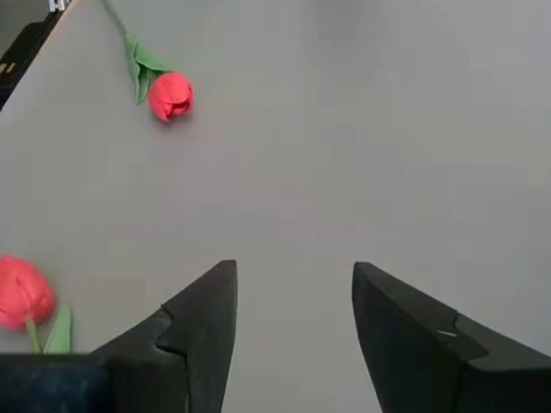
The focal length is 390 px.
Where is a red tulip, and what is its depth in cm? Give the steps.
Pixel: (171, 92)
Edges: (170, 72), (170, 119)
Size in the image = 119 - 72 = 47 px
Physical size: about 4.2 cm
Depth = focal length * physical size / size in the image = 390 * 4.2 / 47 = 34.9 cm
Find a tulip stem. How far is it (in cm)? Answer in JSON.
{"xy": [30, 321], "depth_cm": 22.2}
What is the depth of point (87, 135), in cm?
33.4
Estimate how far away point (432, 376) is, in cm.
6.7
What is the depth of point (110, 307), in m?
0.240
